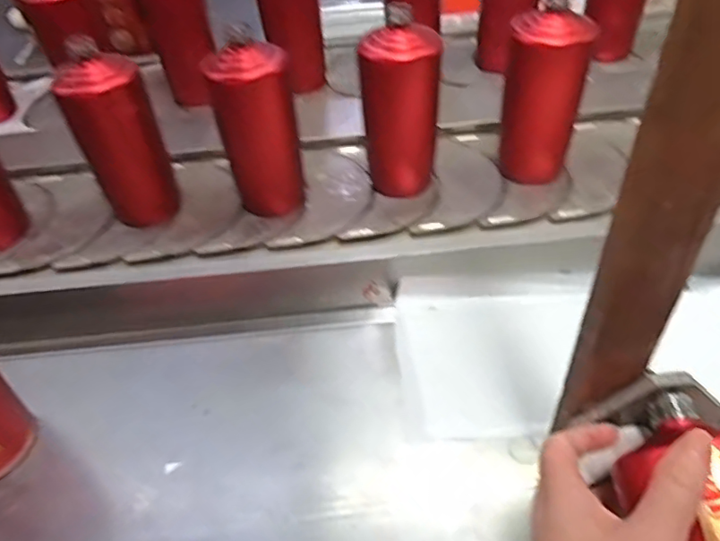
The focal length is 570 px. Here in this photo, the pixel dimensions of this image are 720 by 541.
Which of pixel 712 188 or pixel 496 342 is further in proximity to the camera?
pixel 496 342

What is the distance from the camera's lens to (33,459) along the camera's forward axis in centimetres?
46.9

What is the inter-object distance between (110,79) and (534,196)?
1.478 feet

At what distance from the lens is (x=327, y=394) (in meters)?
0.505

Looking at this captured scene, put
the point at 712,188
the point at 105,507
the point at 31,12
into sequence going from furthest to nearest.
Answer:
the point at 31,12 > the point at 105,507 > the point at 712,188

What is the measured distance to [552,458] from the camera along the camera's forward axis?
12.60 inches

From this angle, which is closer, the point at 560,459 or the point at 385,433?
the point at 560,459

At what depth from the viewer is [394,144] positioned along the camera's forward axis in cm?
61.5

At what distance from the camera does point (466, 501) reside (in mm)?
416

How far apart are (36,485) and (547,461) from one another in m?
0.393

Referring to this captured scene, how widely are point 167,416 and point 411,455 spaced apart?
0.216 metres

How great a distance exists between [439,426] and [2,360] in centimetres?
41.2

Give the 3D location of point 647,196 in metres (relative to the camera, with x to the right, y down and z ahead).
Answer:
(0.127, -0.033, 0.251)

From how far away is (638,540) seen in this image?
0.821 ft

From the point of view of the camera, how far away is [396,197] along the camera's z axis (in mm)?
638

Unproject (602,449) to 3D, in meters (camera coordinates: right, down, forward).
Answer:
(0.145, 0.107, 0.339)

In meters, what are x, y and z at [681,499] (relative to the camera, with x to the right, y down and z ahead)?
(0.143, 0.102, 0.253)

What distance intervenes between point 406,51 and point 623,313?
13.63 inches

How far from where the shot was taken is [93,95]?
53.8cm

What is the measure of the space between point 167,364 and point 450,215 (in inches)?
12.79

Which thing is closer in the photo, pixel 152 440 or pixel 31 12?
pixel 152 440

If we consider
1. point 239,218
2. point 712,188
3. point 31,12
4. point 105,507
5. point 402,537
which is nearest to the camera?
point 712,188

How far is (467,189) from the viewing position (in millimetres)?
643
